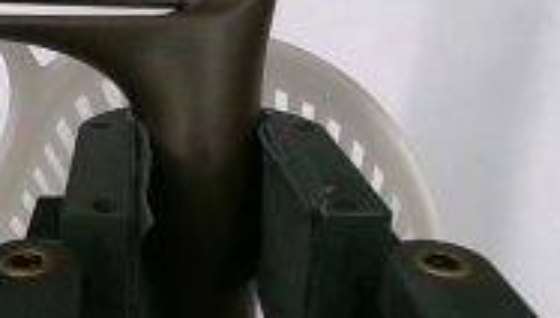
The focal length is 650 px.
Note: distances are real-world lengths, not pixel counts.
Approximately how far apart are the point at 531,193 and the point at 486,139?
2.4cm

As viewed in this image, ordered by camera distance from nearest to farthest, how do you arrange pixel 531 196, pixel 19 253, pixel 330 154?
pixel 19 253 < pixel 330 154 < pixel 531 196

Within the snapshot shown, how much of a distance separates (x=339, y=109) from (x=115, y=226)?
74 mm

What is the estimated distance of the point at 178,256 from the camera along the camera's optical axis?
98 millimetres

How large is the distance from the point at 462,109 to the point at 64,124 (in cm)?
15.6

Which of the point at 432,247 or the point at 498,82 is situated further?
the point at 498,82

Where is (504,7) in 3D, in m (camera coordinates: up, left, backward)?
(0.059, -0.086, -0.277)

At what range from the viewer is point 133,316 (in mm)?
82

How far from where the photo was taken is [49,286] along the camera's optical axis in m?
0.067

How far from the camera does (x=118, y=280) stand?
0.256 feet

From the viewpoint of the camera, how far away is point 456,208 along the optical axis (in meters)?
0.228

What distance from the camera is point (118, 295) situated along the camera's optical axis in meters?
0.078

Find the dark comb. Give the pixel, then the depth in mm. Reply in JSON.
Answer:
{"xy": [199, 106], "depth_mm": 96}

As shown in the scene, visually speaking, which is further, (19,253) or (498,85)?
(498,85)

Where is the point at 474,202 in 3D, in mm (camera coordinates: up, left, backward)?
(-14, -62, -228)

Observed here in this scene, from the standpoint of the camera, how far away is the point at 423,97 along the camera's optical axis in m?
0.254

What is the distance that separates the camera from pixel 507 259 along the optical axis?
0.712 feet
